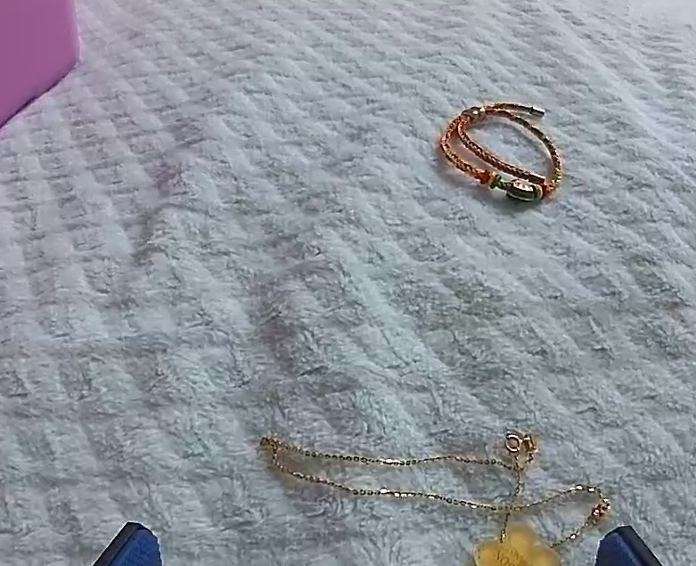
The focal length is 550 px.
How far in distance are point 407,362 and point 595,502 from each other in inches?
2.46

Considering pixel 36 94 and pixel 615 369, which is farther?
pixel 36 94

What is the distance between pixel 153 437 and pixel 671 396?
0.482 feet

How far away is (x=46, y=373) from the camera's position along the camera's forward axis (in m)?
0.140

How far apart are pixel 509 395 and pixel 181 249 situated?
0.110 m

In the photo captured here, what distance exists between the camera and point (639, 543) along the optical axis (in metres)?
0.087

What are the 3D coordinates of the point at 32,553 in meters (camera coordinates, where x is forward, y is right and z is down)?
(0.107, -0.080, 0.063)

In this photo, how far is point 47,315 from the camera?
0.154m

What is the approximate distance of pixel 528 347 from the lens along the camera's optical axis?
5.91 inches

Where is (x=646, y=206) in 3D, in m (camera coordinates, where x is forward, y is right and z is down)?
(0.194, 0.117, -0.035)

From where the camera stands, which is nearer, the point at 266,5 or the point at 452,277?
the point at 452,277

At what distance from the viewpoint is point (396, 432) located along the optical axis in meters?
0.132

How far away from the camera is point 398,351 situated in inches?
5.82

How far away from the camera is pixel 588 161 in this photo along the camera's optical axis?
212 millimetres

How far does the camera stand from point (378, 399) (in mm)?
138

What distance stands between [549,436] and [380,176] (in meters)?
0.110

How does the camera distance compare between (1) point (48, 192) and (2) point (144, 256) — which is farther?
(1) point (48, 192)

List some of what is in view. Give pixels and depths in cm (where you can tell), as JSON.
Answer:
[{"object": "pale blue blanket", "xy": [218, 278], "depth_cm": 16.4}, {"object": "orange braided bracelet", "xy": [499, 153]}]
